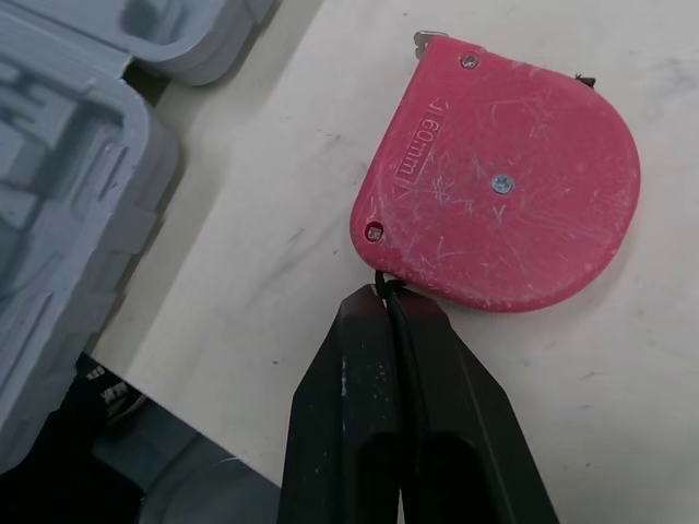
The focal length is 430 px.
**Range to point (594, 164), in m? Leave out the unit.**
0.089

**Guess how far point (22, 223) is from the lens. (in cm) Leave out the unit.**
12.7

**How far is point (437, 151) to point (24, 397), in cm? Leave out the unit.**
11.8

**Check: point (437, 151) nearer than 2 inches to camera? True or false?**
False

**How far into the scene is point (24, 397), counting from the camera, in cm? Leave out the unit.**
10.6

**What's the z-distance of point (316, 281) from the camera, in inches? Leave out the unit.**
4.6

